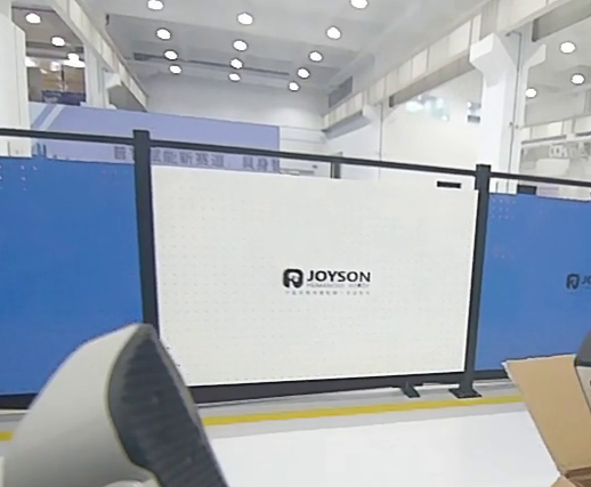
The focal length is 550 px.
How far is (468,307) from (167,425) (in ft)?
8.62

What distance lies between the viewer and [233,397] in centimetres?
252.9

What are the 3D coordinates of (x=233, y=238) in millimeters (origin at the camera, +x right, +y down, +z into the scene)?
(-253, -16, 2431)

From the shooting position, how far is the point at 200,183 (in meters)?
2.40

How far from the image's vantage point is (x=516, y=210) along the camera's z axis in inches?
99.84

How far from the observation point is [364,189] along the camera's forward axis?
246.5 cm

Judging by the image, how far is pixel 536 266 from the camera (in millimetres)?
2580

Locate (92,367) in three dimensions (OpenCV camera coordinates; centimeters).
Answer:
(-3.3, 2.1, 9.8)

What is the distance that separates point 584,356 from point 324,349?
2.29m

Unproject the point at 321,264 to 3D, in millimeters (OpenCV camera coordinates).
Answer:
(111, 87, 2478)

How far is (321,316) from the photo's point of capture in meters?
2.50

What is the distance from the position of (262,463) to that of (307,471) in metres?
0.18

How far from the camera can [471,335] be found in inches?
102.03

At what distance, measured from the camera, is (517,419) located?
2274mm

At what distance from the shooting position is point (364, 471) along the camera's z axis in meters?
1.89
